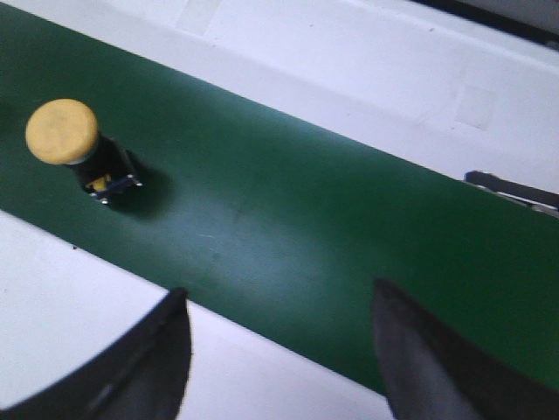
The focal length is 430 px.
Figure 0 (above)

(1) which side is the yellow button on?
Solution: left
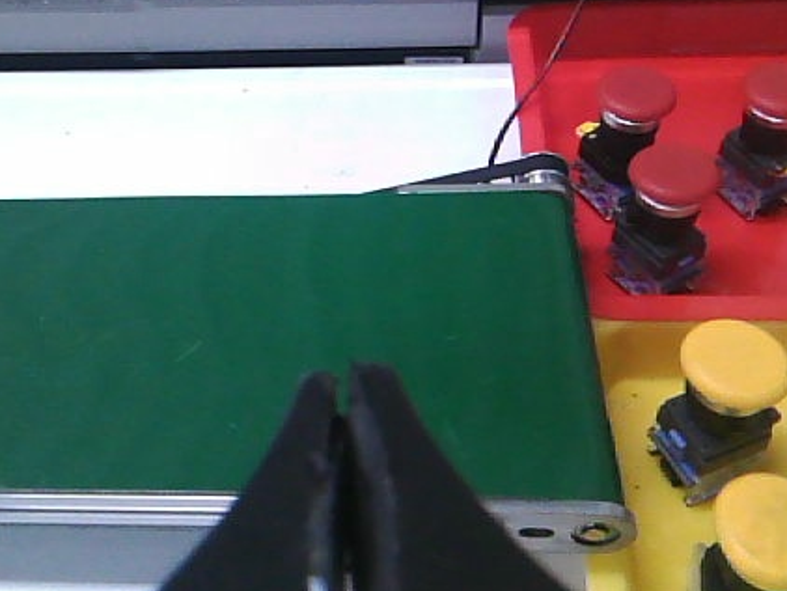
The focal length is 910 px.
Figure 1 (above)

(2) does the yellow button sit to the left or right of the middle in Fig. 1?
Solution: right
